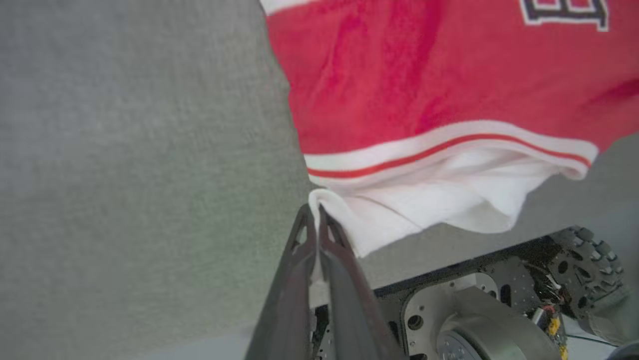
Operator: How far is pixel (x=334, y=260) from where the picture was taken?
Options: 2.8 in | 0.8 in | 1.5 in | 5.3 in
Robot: 2.8 in
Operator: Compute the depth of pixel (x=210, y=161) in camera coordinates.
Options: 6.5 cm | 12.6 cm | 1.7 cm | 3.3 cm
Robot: 12.6 cm
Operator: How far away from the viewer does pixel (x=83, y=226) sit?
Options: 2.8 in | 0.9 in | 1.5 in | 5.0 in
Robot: 5.0 in
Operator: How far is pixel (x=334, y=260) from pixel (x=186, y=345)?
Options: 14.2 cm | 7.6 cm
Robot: 14.2 cm
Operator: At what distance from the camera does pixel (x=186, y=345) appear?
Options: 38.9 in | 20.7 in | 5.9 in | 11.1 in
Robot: 5.9 in
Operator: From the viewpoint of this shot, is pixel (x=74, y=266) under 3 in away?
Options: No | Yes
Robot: No
